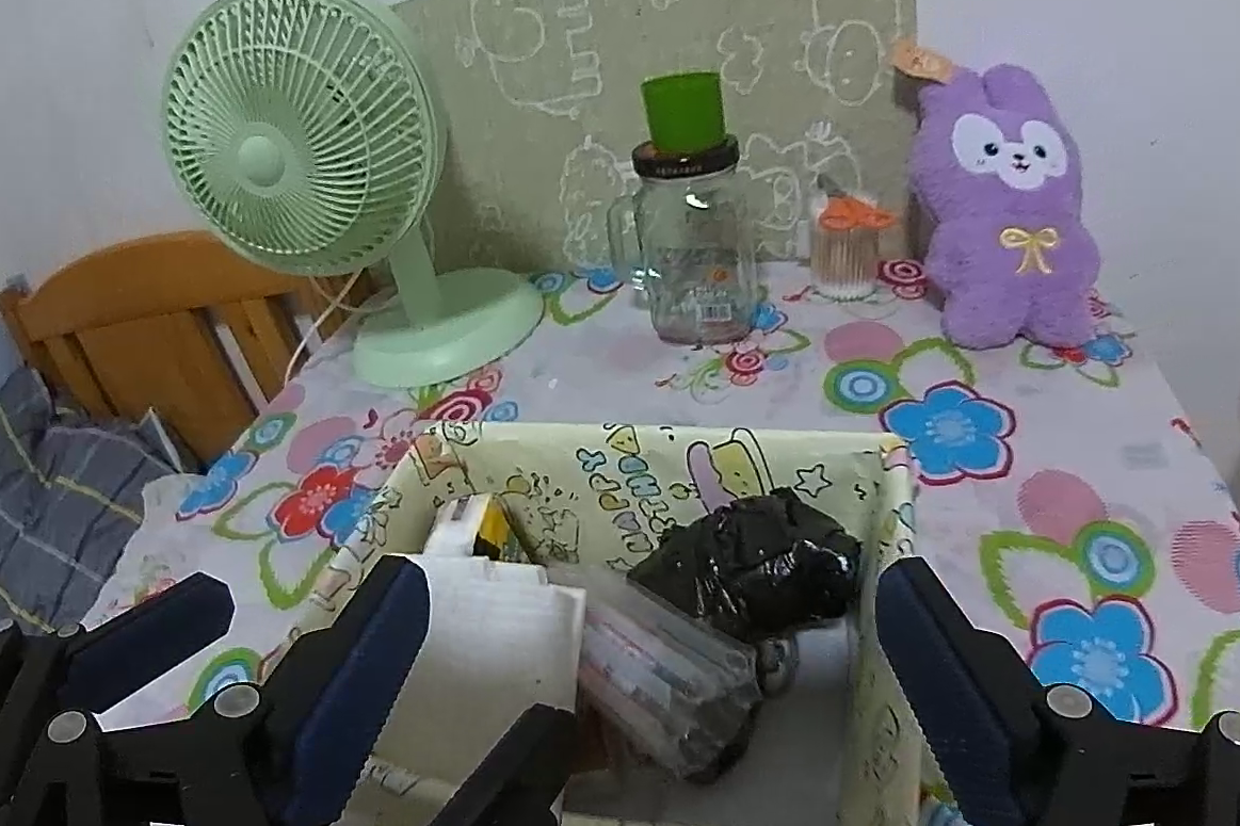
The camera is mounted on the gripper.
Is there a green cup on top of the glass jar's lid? Yes, there is.
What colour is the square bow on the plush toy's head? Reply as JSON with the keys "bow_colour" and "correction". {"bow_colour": "yellow", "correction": "The bow is on the plush toy's chest, not its head, and it is a tied ribbon rather than square."}
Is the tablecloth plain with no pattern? No, the tablecloth is covered in colourful flowers, leaves and circles.
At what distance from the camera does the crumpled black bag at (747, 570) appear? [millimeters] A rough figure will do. 219 mm
